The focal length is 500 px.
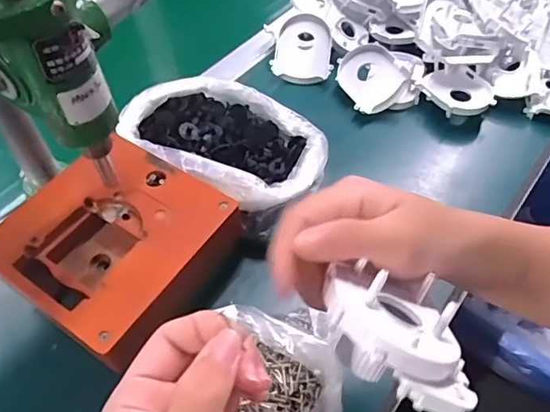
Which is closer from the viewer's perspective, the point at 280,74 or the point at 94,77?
the point at 94,77

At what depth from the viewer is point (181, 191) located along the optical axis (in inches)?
16.60

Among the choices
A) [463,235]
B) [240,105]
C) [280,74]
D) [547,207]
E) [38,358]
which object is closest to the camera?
[463,235]

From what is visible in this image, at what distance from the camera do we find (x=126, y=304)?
0.365 metres

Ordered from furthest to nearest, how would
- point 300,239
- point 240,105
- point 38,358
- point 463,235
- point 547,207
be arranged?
point 547,207, point 240,105, point 38,358, point 463,235, point 300,239

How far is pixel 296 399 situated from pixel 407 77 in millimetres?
353

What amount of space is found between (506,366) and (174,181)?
1.391 feet

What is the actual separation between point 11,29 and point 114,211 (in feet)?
0.643

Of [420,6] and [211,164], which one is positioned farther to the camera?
[420,6]

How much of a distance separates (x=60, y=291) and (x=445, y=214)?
286mm

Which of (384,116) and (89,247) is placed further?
(384,116)

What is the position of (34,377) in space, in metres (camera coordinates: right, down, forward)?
(-0.189, 0.134, 0.408)

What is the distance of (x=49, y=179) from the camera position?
0.446 metres

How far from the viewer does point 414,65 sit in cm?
58.0

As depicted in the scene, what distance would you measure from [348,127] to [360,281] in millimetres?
323

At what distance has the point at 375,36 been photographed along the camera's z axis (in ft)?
1.980

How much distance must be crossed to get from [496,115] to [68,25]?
0.444 meters

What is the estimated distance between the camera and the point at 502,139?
533 millimetres

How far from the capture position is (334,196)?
256 millimetres

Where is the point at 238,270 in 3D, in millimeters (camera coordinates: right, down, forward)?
(-33, 58, 464)

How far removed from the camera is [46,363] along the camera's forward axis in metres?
0.411

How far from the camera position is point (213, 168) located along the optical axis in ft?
1.465

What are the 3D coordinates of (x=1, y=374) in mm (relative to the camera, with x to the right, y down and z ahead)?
(-219, 135, 417)
